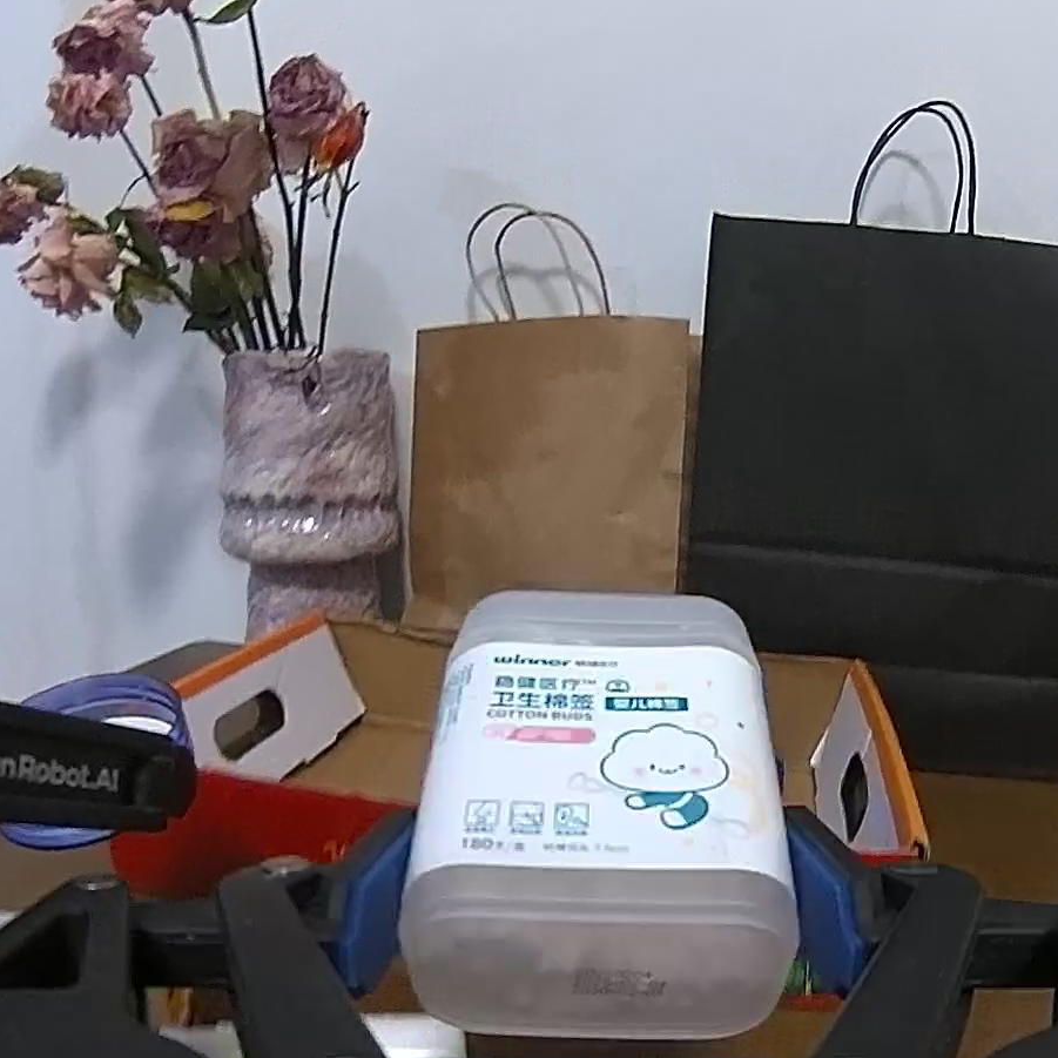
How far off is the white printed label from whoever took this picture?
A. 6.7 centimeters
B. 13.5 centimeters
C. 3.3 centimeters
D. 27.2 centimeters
B.

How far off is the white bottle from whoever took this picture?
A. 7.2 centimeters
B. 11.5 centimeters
B.

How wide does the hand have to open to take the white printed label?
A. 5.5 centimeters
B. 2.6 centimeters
A.

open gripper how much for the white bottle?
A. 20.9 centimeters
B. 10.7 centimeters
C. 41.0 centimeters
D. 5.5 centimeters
D.

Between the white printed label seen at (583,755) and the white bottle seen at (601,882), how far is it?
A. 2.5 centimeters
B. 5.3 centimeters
A.

